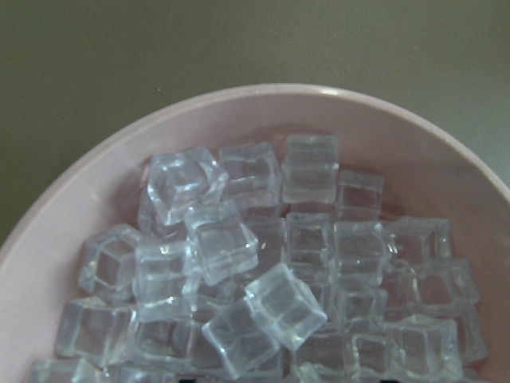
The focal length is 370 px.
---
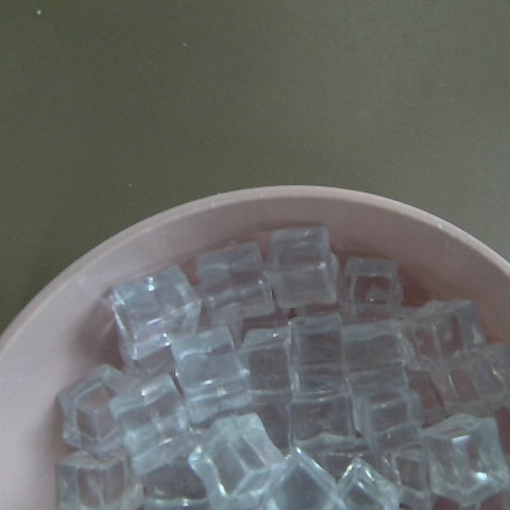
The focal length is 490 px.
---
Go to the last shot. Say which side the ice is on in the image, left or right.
Left
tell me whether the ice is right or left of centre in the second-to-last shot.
Left
